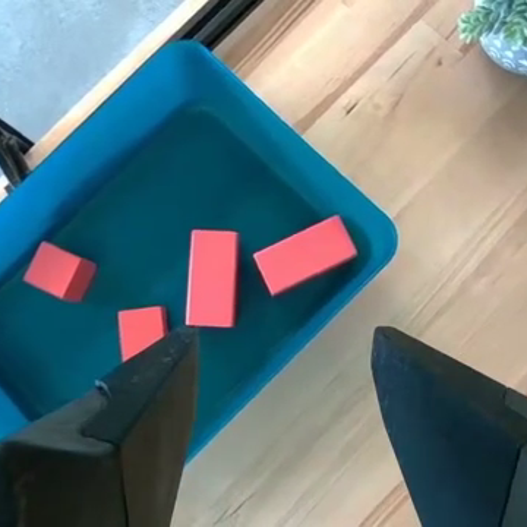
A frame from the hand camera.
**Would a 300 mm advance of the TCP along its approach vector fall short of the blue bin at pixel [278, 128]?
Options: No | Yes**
No

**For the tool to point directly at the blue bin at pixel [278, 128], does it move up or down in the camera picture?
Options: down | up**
up

